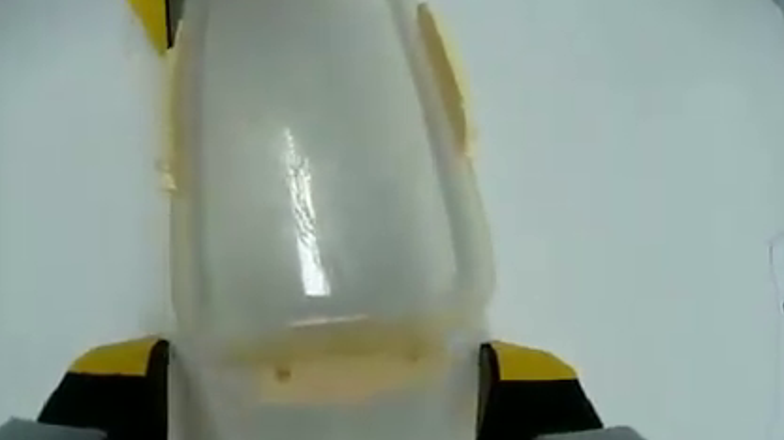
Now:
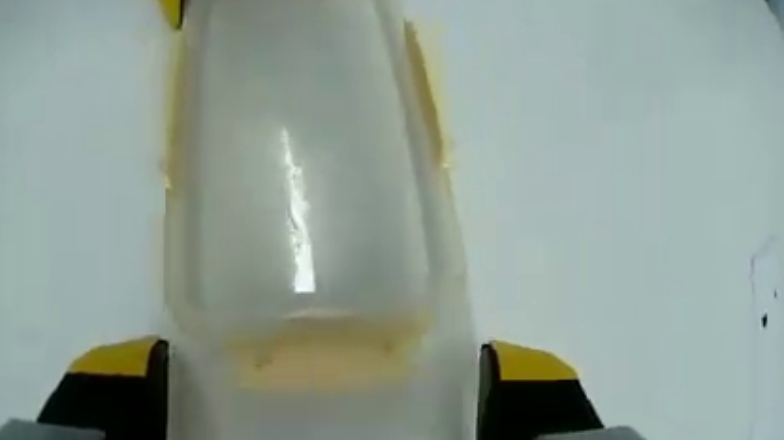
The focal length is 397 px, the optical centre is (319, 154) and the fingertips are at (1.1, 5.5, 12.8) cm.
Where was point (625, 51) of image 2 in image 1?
[633, 40]
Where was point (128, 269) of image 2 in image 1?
[126, 269]
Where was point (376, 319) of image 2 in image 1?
[396, 324]
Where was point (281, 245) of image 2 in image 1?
[289, 247]
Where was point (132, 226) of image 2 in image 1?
[128, 224]
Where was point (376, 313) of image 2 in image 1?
[396, 318]
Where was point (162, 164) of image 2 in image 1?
[161, 163]
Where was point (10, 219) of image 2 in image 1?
[0, 219]
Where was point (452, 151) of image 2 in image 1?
[475, 140]
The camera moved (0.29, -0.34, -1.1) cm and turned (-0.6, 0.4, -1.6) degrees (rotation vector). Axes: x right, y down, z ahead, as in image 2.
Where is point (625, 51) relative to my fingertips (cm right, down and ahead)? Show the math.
Same point in image 1: (633, 40)
Lens distortion: too large to triangulate
Estimated depth ~ 20.2 cm
Right of the camera ~ 20.6 cm
Down from the camera ~ -7.0 cm
Offset = (right, down, depth) - fingertips = (20.6, -7.0, 20.2) - (1.1, 5.5, 12.8) = (19.5, -12.5, 7.4) cm
Between the fingers? no
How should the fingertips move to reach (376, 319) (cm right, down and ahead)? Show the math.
Same point in image 1: (396, 324)
Lens distortion: too large to triangulate
Estimated depth ~ 13.6 cm
Right of the camera ~ 2.1 cm
Down from the camera ~ 6.0 cm
Offset = (right, down, depth) - fingertips = (2.1, 6.0, 13.6) - (1.1, 5.5, 12.8) = (1.0, 0.5, 0.8) cm
Between the fingers? maybe
